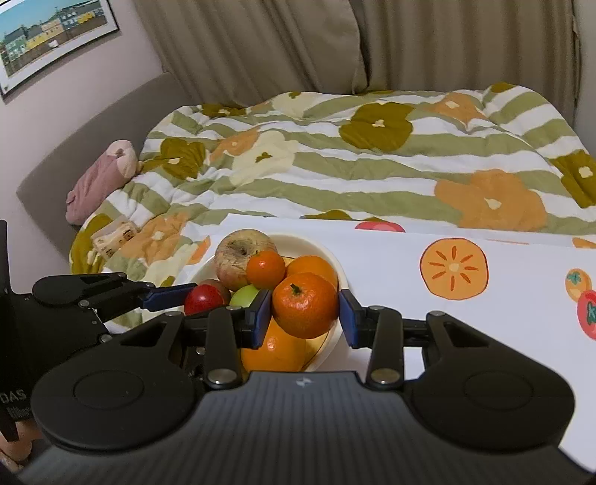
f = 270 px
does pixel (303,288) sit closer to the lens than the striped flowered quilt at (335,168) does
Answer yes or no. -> yes
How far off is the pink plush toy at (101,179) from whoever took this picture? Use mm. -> about 852 millimetres
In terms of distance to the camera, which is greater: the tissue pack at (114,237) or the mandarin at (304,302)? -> the tissue pack
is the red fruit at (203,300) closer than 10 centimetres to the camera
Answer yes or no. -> no
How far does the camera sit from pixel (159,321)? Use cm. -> about 8.3 centimetres
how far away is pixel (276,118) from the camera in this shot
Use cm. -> about 115.7 centimetres
